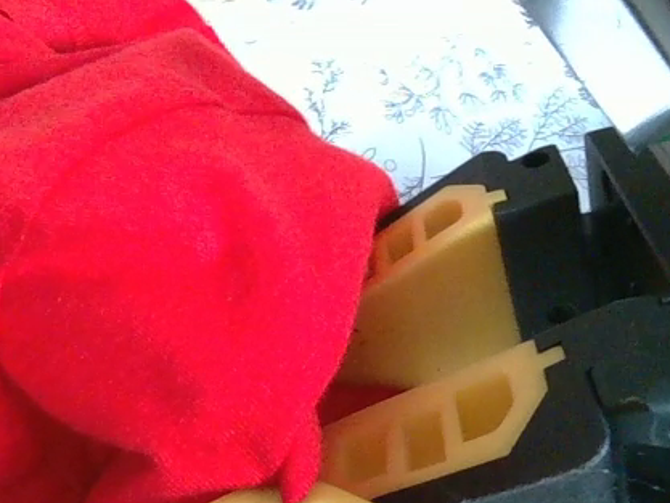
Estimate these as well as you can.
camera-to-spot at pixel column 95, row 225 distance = 10.3cm
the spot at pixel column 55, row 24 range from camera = 20.7cm
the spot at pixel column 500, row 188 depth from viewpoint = 14.2cm
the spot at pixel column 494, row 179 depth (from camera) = 14.6cm
